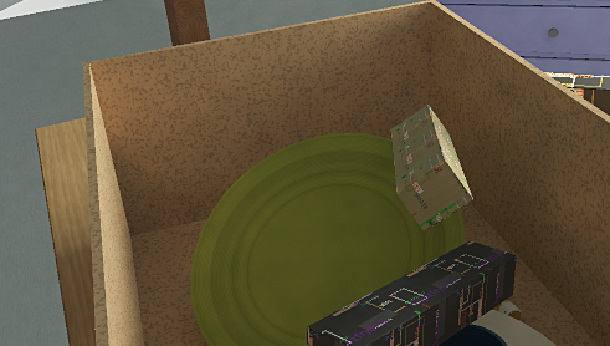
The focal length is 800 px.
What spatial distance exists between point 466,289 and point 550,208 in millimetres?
189

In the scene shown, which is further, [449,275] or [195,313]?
[195,313]

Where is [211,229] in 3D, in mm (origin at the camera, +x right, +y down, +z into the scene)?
(-92, 55, 802)

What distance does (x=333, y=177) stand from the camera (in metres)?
0.80

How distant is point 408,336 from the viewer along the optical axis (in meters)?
0.55

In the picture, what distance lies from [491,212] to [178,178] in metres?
0.36

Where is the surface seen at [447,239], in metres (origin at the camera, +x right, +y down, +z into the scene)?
(0.127, 0.059, 0.714)

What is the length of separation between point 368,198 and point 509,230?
0.558 feet

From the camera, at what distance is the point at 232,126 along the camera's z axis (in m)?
0.92

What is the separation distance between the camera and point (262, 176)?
821 mm

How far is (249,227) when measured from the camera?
31.57 inches

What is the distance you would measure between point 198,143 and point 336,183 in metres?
0.20

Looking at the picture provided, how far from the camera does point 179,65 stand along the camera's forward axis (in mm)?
871

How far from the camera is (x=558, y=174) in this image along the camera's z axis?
71.1cm

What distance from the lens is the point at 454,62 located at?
88.7cm
